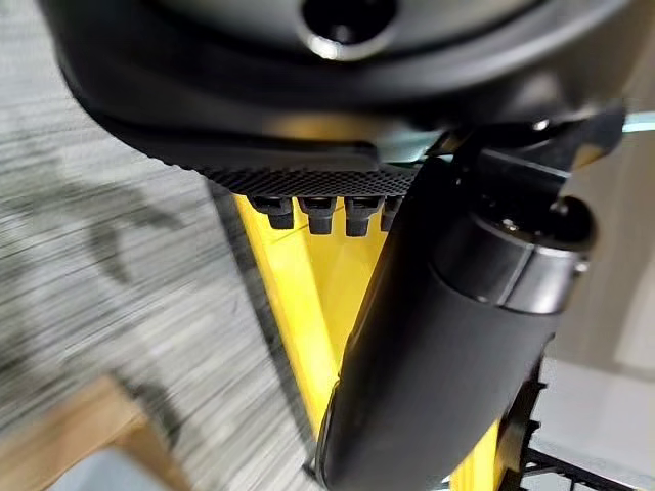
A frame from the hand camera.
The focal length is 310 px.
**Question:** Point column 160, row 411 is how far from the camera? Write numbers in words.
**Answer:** Twenty-six inches

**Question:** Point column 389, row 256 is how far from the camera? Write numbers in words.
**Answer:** Three inches

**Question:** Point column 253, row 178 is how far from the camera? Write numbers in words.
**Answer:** Three inches

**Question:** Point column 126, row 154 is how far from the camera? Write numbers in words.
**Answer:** Twenty-two inches

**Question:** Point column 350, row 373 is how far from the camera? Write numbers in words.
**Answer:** Four inches

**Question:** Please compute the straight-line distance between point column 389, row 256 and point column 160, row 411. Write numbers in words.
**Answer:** Thirty-one inches

